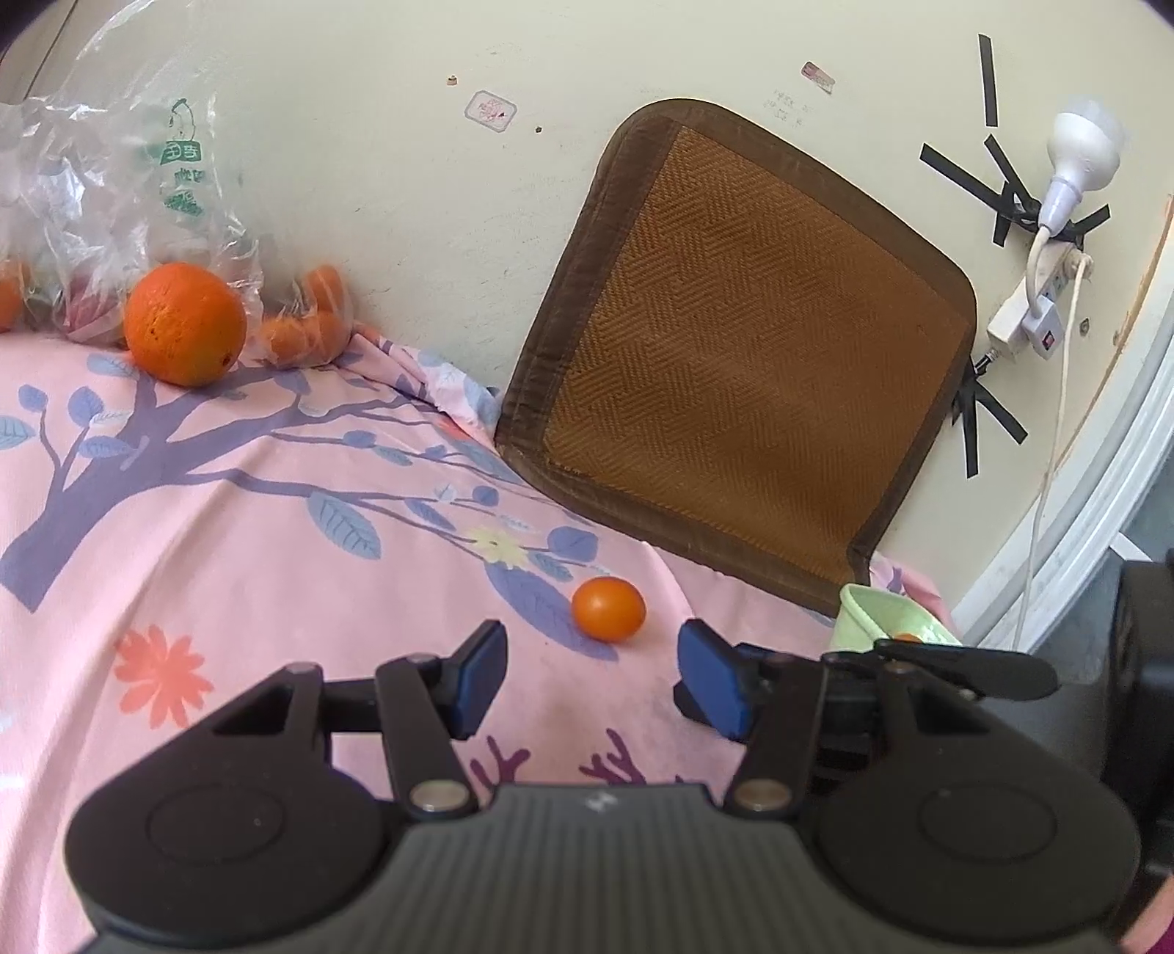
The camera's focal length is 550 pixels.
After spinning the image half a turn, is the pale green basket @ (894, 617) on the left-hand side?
yes
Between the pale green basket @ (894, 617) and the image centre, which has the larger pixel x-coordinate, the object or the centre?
the object
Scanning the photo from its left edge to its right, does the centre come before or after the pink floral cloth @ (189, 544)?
after
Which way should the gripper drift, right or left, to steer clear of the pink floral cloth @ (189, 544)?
right
